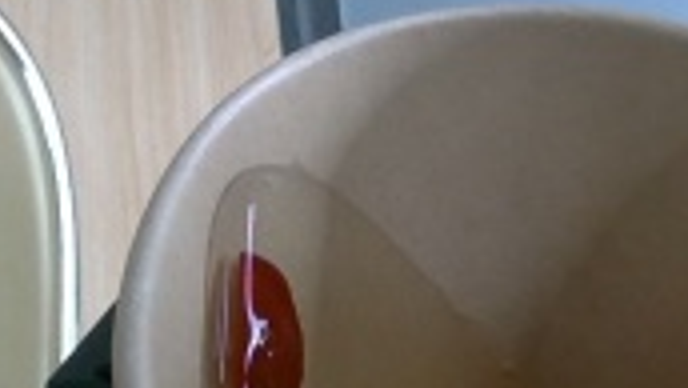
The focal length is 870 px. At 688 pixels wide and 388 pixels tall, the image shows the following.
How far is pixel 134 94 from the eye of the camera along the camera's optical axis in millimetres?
405

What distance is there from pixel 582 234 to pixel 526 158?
0.047 feet

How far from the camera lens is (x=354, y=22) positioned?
1.774 metres

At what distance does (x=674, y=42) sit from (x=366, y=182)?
0.038 m

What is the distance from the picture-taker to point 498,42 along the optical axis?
96 millimetres

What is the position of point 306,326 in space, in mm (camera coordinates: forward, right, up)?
(98, -4, -15)

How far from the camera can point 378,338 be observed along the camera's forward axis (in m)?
0.110

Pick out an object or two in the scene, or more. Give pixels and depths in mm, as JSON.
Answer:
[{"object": "paper cup", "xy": [582, 350], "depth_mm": 122}]

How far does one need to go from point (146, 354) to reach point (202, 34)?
0.407 metres

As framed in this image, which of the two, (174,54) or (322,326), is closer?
(322,326)

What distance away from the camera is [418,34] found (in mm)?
94

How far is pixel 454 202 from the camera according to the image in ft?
0.359

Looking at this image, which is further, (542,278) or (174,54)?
(174,54)

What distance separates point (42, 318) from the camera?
16.7cm

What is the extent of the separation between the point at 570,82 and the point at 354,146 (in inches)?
1.02

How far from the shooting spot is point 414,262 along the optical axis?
0.113 metres

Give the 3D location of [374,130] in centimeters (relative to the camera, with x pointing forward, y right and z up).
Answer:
(9.7, 0.4, 0.7)

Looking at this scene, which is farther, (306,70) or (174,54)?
(174,54)
